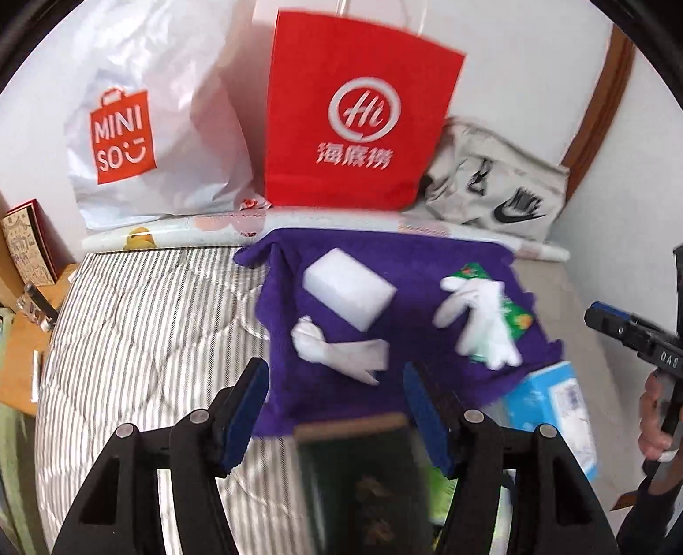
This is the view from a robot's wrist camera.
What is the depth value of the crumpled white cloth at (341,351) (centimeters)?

23.3 cm.

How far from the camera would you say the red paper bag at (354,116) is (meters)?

0.285 m.

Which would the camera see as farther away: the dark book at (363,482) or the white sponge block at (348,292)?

The white sponge block.

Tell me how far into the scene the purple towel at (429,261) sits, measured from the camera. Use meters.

0.346 m.

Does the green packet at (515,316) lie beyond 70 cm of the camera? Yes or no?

No.

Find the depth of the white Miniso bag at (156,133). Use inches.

7.5 in.

